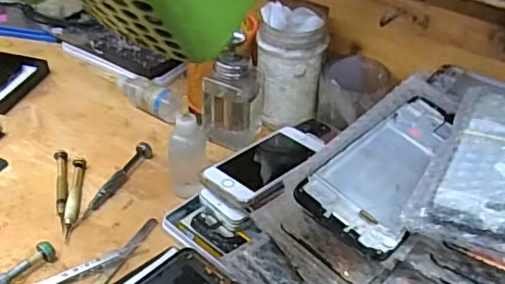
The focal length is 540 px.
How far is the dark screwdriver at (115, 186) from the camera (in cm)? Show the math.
Opposite edges: (152, 148), (79, 221)
Actual size parallel to the image plane ~ 10.6 cm
Apparent size = sqrt((152 - 79)**2 + (221 - 148)**2) = 103 px
Depth = focal length * actual size / apparent size = 540 * 10.6 / 103 = 55.6 cm
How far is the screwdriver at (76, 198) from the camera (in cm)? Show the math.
Opposite edges: (79, 157), (68, 240)
Actual size parallel to the image plane ~ 8.2 cm
Apparent size = sqrt((79 - 68)**2 + (240 - 157)**2) = 84 px
Depth = focal length * actual size / apparent size = 540 * 8.2 / 84 = 52.7 cm
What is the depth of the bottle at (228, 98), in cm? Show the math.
Opposite edges: (234, 31), (234, 150)
Actual size parallel to the image plane ~ 12.9 cm
Apparent size = 150 - 31 = 119 px
Depth = focal length * actual size / apparent size = 540 * 12.9 / 119 = 58.5 cm
